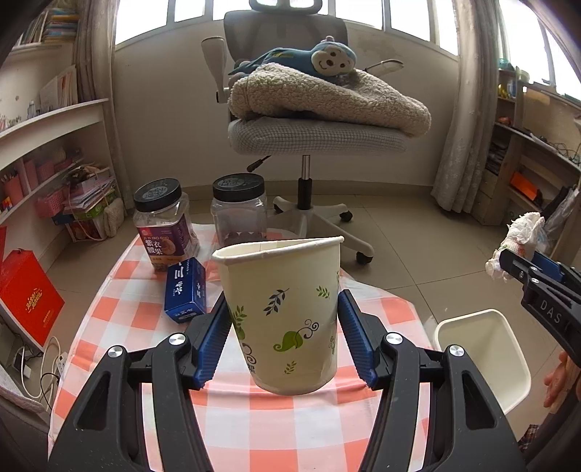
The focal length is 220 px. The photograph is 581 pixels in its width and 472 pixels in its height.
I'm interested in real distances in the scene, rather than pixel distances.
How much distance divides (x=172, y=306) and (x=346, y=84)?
0.659 meters

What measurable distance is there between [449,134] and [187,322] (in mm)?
1540

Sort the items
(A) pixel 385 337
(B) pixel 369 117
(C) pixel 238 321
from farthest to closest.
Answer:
(B) pixel 369 117 > (C) pixel 238 321 > (A) pixel 385 337

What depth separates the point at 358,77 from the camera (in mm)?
467

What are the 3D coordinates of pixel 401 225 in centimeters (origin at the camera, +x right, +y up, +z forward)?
(60.8, 7.8, 106.7)

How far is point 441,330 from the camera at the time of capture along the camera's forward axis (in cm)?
30.3

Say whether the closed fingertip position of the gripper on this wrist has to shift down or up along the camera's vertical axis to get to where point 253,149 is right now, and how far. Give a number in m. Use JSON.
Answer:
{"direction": "up", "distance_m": 0.221}

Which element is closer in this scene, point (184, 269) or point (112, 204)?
point (184, 269)

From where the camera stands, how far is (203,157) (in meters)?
1.138

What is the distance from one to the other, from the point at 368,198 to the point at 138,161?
1427 millimetres

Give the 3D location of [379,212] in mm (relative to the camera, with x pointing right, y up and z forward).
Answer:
(520, 153, 1162)

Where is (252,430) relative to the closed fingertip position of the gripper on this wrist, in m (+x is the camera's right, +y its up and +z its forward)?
(-0.040, -0.195, 0.066)

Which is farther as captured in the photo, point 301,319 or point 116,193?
point 116,193

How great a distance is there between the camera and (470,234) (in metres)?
1.019

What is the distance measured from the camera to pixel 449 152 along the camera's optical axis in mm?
1015

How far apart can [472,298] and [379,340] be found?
3.085 feet

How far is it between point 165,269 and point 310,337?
0.412 metres

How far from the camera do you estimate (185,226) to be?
15.45 inches

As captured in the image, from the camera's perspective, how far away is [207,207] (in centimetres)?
120.1

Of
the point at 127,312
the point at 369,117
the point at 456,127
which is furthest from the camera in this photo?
the point at 456,127

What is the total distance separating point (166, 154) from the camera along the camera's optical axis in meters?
1.081

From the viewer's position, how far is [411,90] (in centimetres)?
96.0

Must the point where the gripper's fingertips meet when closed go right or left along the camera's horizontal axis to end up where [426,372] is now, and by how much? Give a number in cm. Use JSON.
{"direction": "right", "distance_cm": 5.2}

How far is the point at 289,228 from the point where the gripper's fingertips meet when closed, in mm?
712

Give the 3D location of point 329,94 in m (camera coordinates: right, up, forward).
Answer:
(0.094, 0.314, 0.400)

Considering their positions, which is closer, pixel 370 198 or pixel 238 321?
pixel 238 321

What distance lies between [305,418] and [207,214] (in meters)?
1.105
